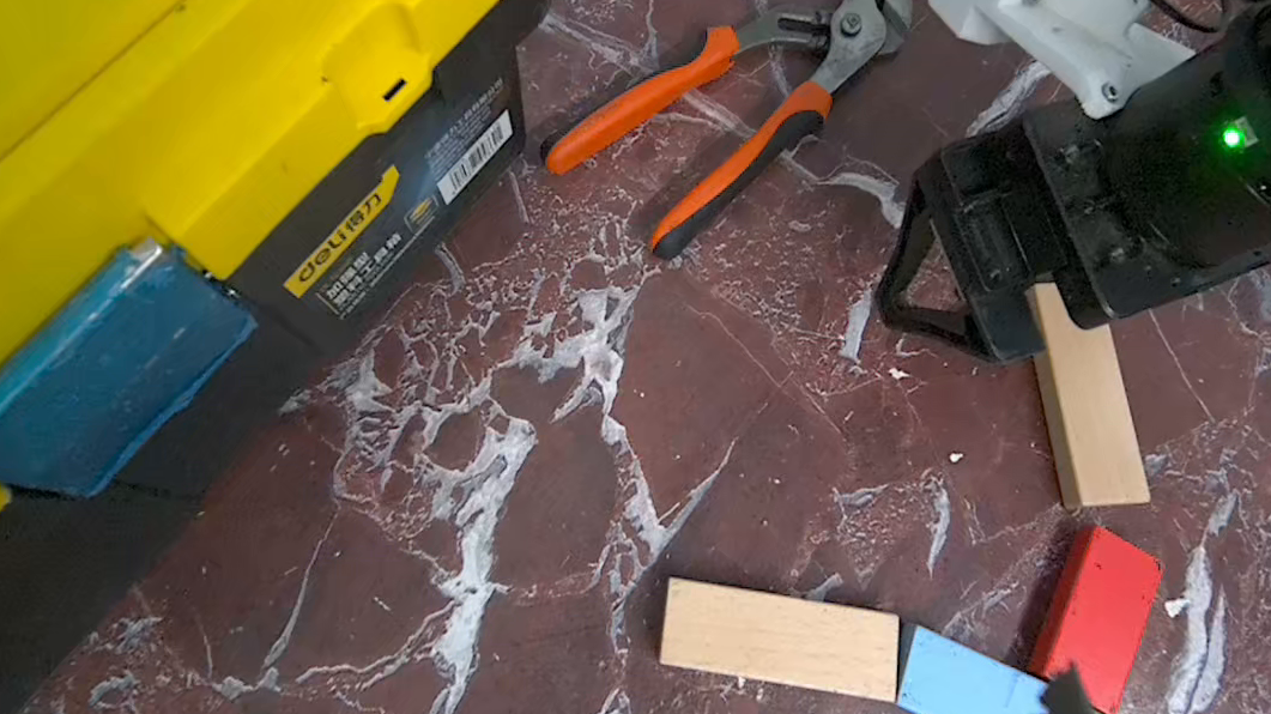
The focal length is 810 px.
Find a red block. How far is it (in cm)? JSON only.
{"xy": [1111, 582], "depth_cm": 31.8}
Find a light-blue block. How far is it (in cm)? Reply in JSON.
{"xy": [967, 693], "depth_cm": 30.3}
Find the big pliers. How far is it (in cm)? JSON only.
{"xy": [854, 34], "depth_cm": 39.2}
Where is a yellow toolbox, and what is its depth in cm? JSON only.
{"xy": [8, 98], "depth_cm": 18.2}
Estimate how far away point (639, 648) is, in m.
0.318
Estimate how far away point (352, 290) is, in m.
0.314
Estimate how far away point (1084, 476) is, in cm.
33.1
